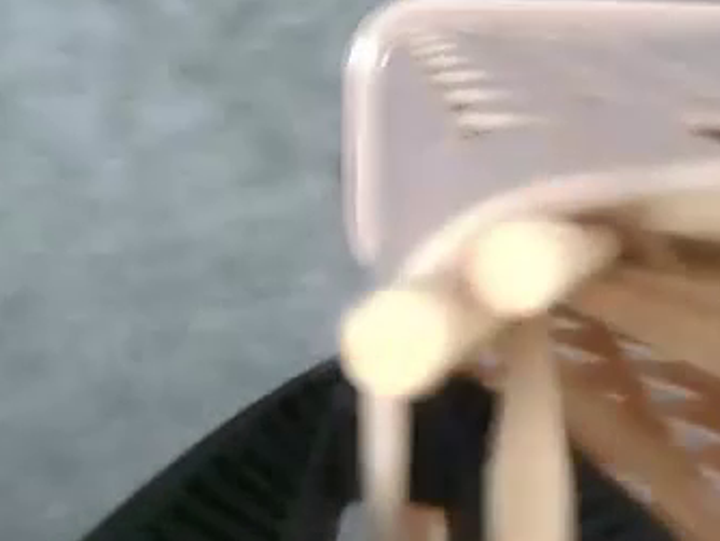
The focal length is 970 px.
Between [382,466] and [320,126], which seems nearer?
[382,466]

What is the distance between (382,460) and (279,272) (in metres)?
0.132

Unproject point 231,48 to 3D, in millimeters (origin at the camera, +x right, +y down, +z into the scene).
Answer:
(-30, -52, 228)

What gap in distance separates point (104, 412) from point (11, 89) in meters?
0.085

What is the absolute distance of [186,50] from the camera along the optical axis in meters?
0.228

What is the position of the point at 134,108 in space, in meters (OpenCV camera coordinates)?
(-0.052, -0.038, 0.232)

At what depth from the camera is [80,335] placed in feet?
0.831

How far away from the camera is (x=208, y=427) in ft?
0.868

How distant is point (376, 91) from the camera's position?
23.2 cm

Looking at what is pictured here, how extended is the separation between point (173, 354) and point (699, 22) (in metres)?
0.157

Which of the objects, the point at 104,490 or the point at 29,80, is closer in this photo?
the point at 29,80

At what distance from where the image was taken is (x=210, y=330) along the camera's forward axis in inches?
10.00

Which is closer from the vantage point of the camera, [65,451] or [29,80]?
[29,80]

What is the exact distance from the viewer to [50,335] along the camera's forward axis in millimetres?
253

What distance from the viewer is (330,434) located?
0.118 meters

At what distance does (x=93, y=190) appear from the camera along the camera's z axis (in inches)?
9.39

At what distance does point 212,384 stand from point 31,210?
2.45 inches

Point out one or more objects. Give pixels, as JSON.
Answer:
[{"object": "beige perforated basket", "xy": [617, 85]}]
